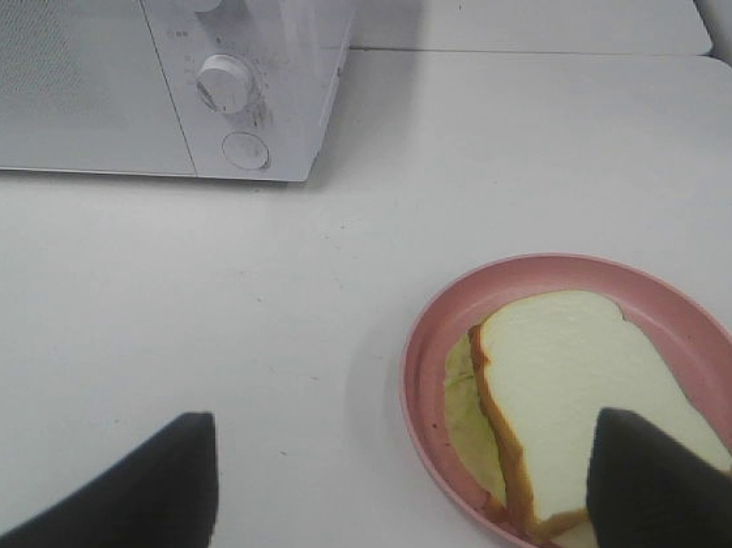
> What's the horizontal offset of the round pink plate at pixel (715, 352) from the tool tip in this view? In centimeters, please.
Right 20.1 cm.
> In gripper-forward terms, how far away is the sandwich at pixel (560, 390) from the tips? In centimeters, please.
Around 20.6 cm.
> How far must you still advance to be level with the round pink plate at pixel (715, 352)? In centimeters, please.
Around 26.4 cm.
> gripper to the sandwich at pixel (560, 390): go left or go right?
Right.
